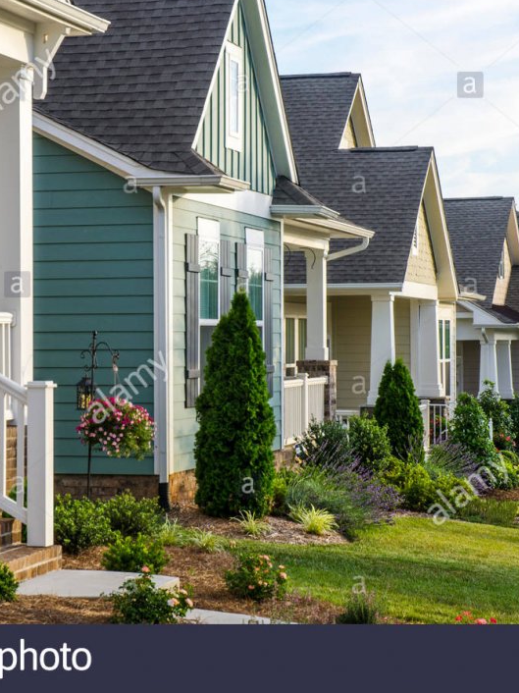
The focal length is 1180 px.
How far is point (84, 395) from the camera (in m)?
13.625
